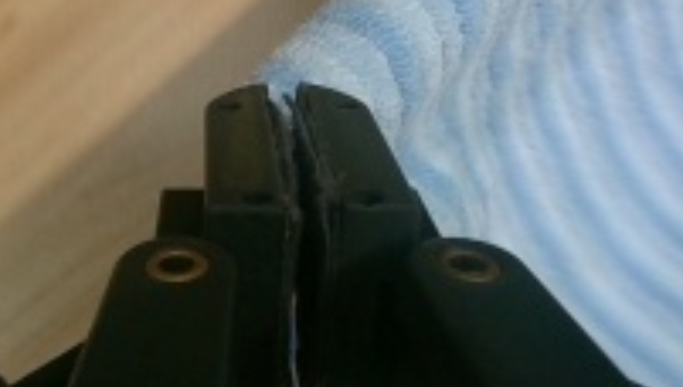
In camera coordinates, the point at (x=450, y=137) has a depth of 8.6 inches.
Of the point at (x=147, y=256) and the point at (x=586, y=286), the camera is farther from the point at (x=586, y=286).
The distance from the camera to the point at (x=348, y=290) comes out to 3.3 inches.
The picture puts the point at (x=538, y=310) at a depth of 2.8 inches.
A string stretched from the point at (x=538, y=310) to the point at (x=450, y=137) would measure 5.8 inches.
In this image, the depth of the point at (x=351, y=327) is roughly 3.4 inches.
